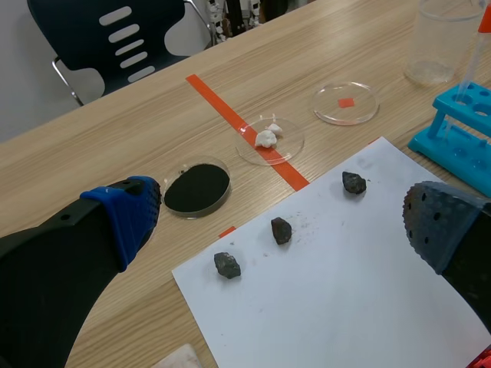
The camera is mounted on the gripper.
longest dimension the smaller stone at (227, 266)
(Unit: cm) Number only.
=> 2.6
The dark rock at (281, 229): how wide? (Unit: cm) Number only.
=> 1.9
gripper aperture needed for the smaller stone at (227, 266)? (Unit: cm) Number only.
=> 1.9
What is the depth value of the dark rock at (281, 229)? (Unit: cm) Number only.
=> 29.8
